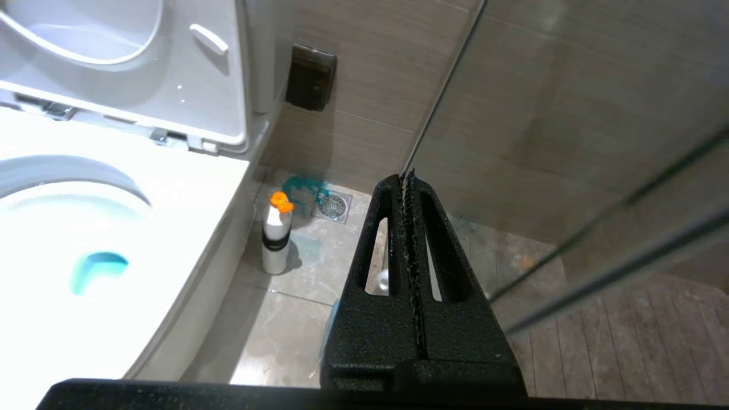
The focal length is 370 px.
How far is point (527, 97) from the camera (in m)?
0.766
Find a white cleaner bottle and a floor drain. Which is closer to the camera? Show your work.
White cleaner bottle: at (277, 218), depth: about 71.6 cm
Floor drain: at (332, 201), depth: about 106.7 cm
Comparison: 71.6 < 106.7
Answer: white cleaner bottle
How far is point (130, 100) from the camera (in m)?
0.497
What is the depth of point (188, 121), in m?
0.512
